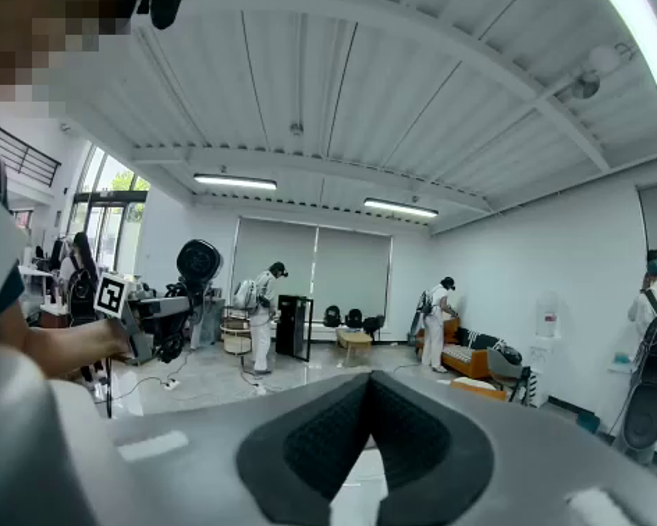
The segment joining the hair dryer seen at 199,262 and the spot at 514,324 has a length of 3.58 m.
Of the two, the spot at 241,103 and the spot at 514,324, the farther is the spot at 514,324.
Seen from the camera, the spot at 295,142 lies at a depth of 2.38 m.
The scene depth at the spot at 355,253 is 4.98 m.
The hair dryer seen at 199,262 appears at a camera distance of 0.34 m.
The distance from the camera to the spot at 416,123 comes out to 1.70 m.
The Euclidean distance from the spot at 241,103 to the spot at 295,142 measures 0.78 m.
